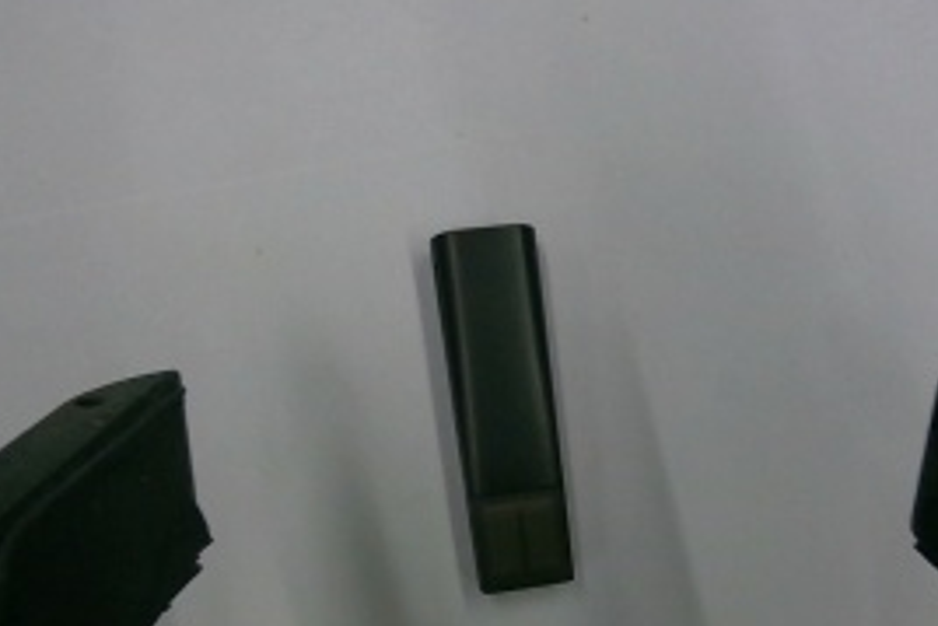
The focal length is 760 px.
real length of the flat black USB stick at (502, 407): 6 cm.
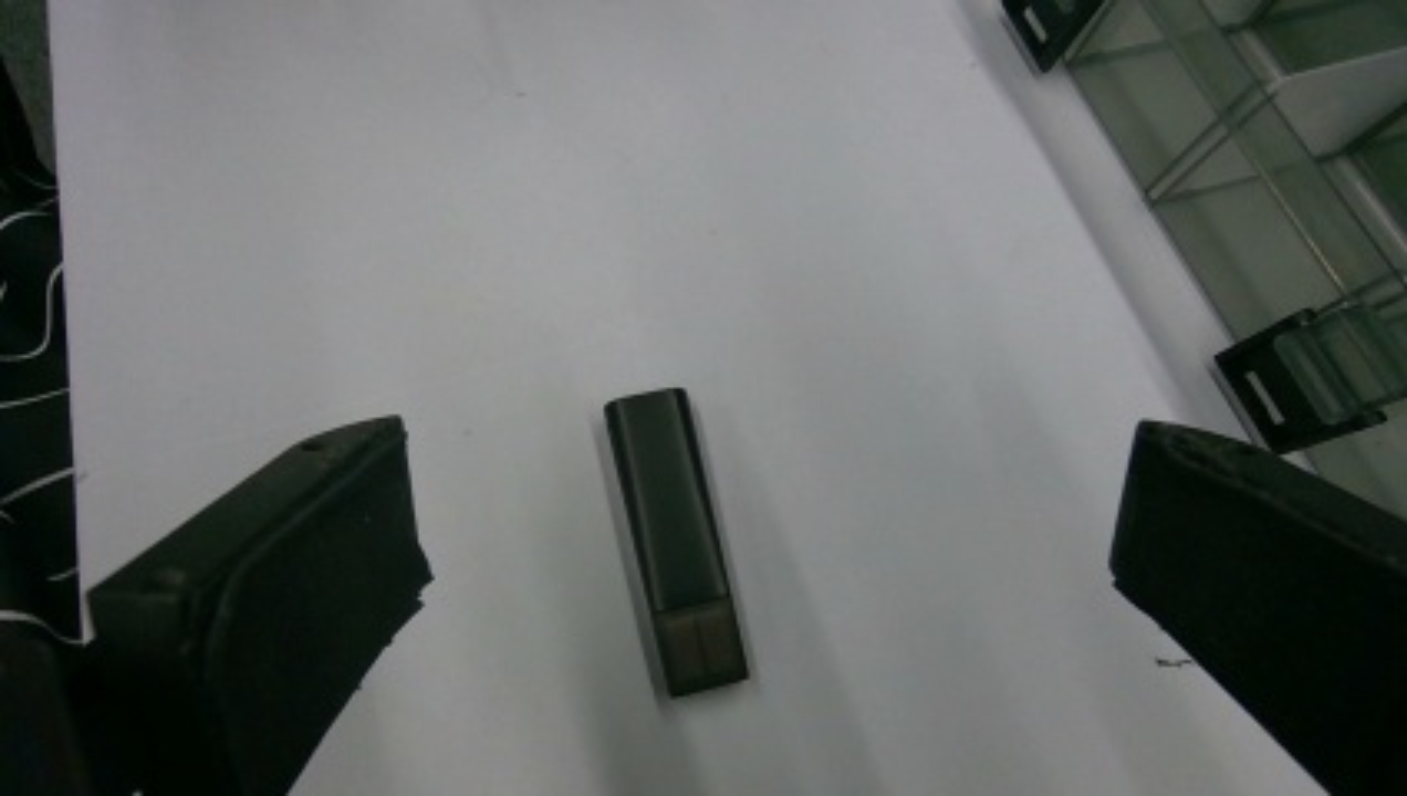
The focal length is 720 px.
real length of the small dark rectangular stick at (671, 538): 6 cm.
